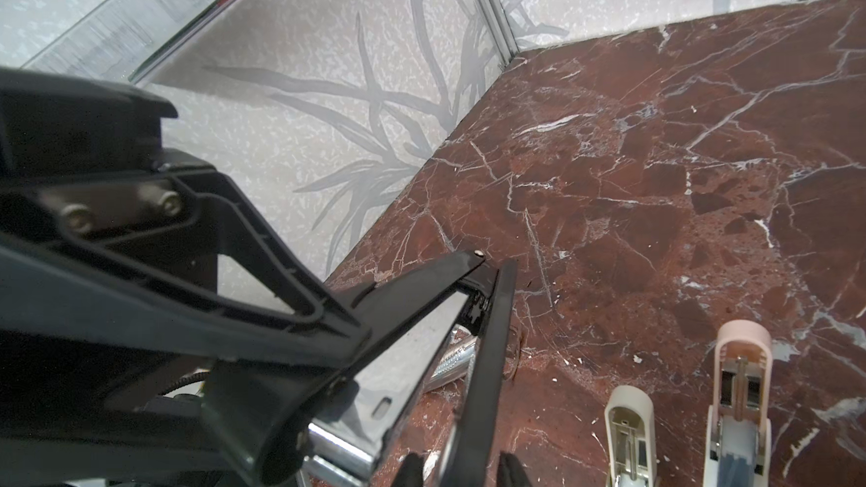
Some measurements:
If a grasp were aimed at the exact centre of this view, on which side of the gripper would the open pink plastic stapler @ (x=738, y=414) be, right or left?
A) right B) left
A) right
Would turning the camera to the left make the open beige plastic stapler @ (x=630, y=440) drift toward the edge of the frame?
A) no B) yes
B) yes
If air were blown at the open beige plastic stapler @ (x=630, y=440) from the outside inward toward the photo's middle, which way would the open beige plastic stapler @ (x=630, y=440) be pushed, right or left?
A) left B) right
A) left
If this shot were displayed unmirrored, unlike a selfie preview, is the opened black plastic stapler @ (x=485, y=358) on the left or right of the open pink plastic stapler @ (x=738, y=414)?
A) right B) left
B) left
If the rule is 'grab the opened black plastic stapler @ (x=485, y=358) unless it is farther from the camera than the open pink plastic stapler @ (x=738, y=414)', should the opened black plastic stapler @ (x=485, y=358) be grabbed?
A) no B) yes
B) yes
